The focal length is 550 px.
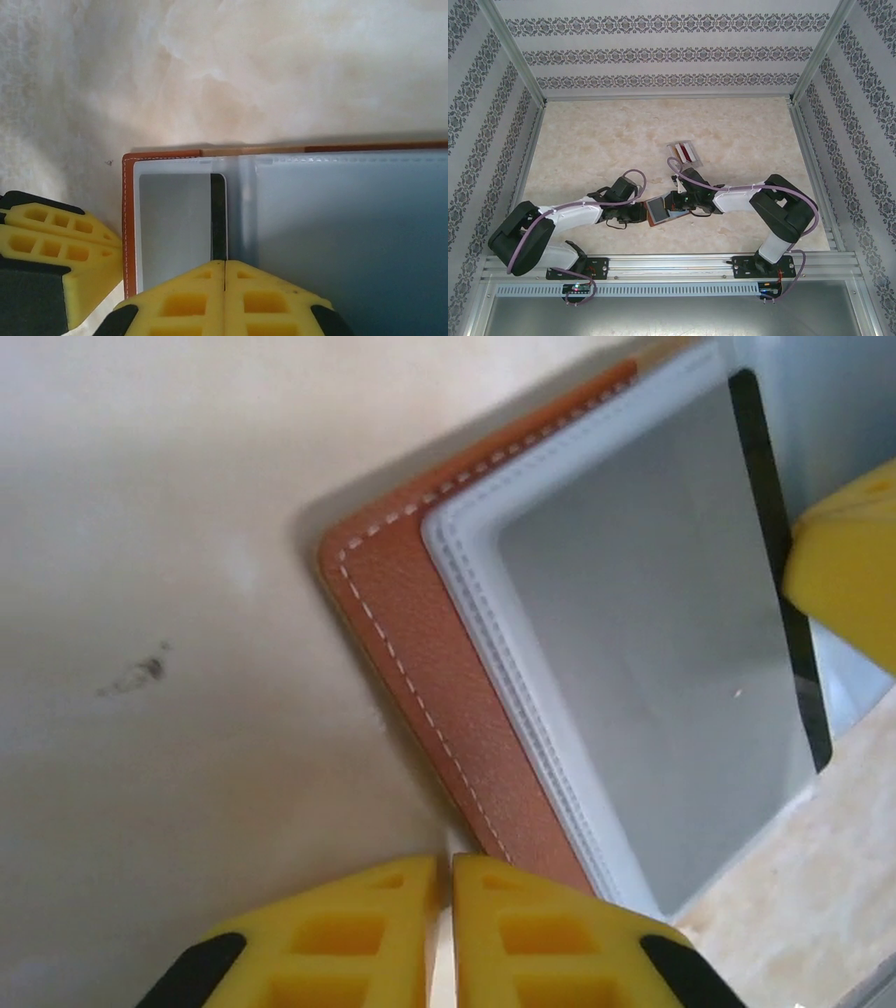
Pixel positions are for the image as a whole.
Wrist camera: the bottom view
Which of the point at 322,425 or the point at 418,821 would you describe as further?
the point at 418,821

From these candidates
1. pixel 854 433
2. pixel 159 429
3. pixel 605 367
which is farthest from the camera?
pixel 854 433

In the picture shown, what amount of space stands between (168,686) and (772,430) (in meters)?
0.114

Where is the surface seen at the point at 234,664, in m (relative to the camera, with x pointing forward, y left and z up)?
(0.069, 0.026, 0.002)

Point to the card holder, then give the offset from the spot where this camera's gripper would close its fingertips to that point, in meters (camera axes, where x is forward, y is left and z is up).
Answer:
(399, 643), offset (-0.021, 0.006, 0.039)

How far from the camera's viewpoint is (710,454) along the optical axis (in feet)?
0.291

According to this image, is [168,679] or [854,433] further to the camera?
[854,433]

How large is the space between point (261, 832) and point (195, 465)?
0.156ft

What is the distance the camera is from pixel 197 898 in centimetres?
7.4

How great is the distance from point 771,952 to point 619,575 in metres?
0.143

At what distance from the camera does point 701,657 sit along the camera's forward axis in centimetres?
9.8

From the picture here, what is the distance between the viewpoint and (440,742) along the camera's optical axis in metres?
0.079

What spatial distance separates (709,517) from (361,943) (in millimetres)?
85

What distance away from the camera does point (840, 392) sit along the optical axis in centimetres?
11.2

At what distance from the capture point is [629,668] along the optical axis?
0.090 meters

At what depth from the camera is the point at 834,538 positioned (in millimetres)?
91

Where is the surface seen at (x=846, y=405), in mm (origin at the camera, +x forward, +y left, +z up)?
(113, -85, 56)

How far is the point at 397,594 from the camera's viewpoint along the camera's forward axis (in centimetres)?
7.1
